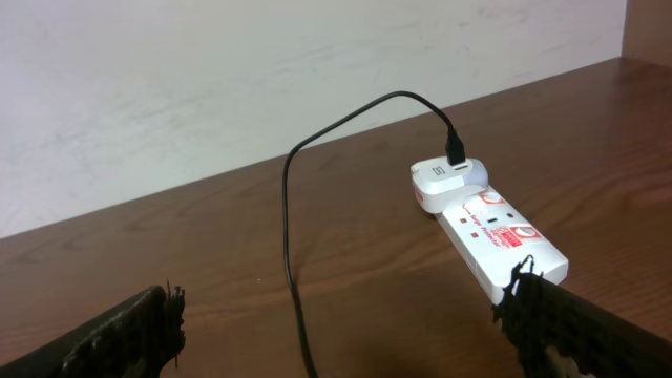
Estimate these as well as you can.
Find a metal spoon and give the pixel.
I can't see the metal spoon here.

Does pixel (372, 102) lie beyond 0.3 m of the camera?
Yes

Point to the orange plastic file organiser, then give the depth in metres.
No orange plastic file organiser in view, so I can't say.

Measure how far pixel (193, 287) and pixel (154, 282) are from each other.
Approx. 0.065 m

